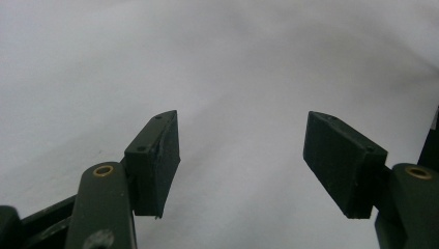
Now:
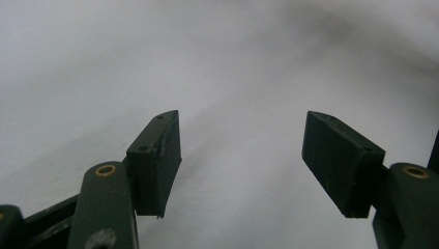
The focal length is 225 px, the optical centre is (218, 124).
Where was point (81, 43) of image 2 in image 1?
[59, 49]
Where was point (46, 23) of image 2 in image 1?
[23, 29]
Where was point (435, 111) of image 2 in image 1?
[426, 112]
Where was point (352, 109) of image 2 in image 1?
[339, 111]
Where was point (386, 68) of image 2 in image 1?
[377, 69]
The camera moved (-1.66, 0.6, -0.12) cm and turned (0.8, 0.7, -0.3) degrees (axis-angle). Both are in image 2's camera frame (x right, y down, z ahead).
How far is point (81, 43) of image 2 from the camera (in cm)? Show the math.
Same point in image 1: (59, 49)
Lens distortion: small
With the camera's turn undone = (59, 49) rotated by (-0.8, -0.7, 0.3) degrees = (56, 51)
Disparity in x = 56 - 81 = -25 px
Pixels from centre = 56 - 218 = -162 px
Depth = (focal length * move right - pixels from centre * move ahead) / disparity = (225 * (-1.66) - (-162) * (-0.12)) / (-25) = (-373.5 - 19.44) / (-25) = -392.94 / (-25) = 15.7 cm
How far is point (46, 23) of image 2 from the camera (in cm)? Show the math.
Same point in image 1: (23, 29)
Lens distortion: small
With the camera's turn undone = (23, 29) rotated by (-0.8, -0.7, 0.3) degrees = (20, 31)
Disparity in x = 20 - 46 = -26 px
Pixels from centre = 20 - 218 = -198 px
Depth = (focal length * move right - pixels from centre * move ahead) / disparity = (225 * (-1.66) - (-198) * (-0.12)) / (-26) = (-373.5 - 23.76) / (-26) = -397.26 / (-26) = 15.3 cm
